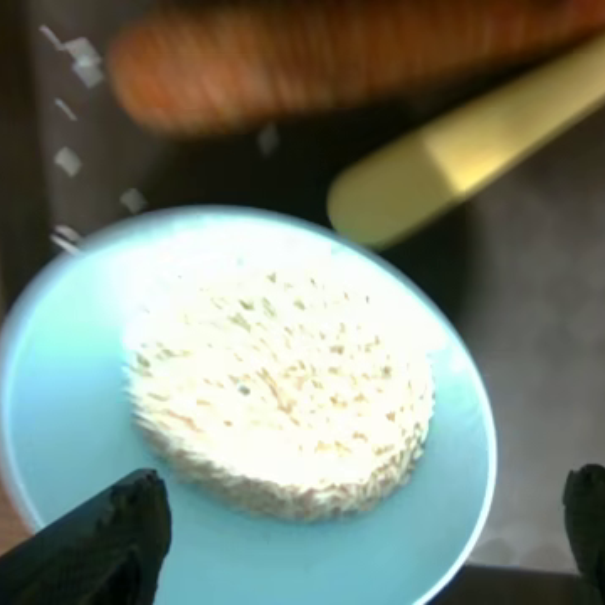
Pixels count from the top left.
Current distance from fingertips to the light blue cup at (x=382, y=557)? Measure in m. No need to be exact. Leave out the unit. 0.07
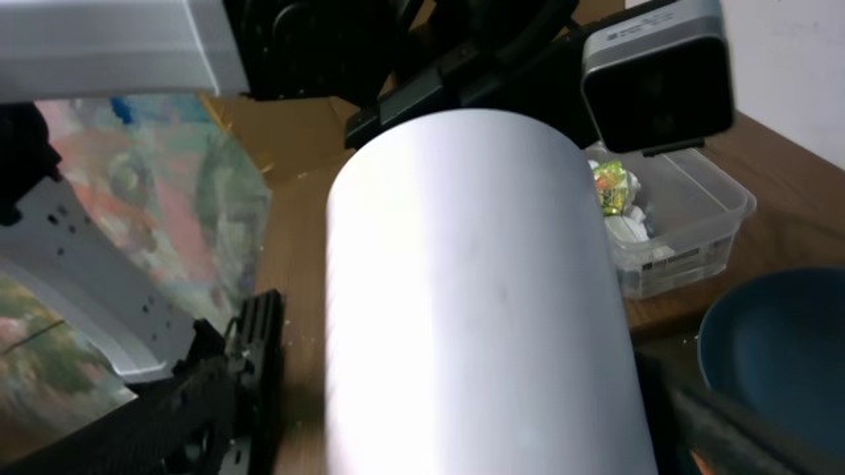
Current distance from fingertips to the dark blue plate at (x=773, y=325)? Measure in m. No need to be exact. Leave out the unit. 0.43
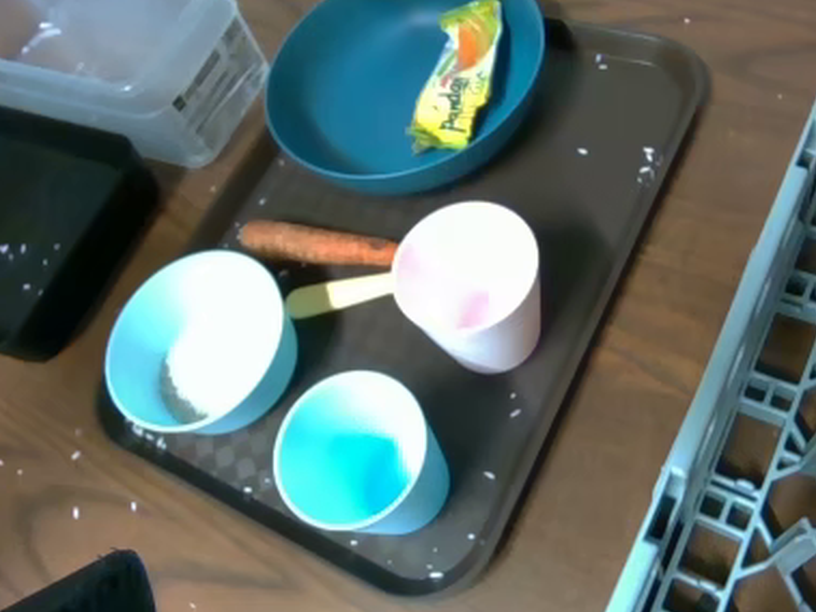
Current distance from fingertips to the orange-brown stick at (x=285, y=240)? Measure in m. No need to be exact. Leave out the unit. 0.41
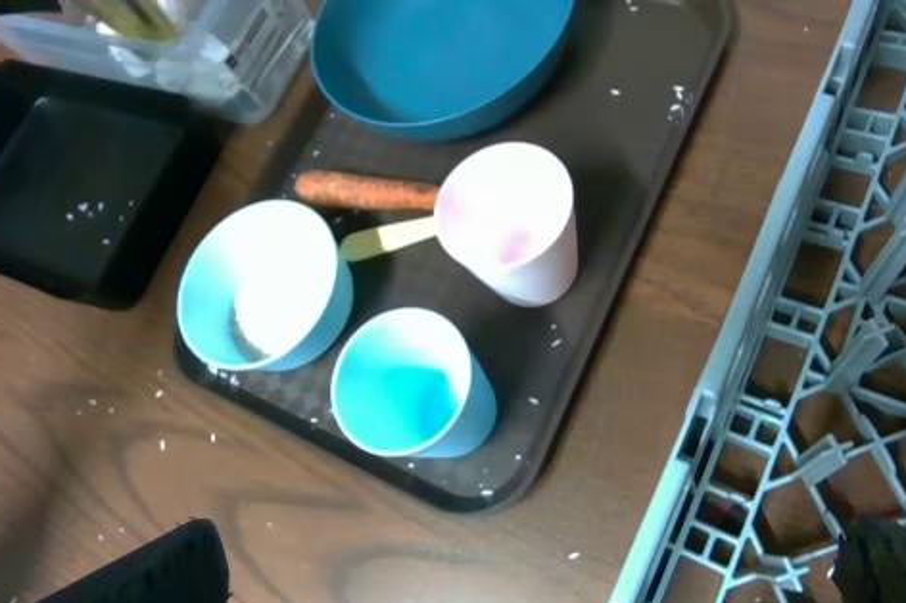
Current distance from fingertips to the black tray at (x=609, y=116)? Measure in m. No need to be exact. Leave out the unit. 0.40
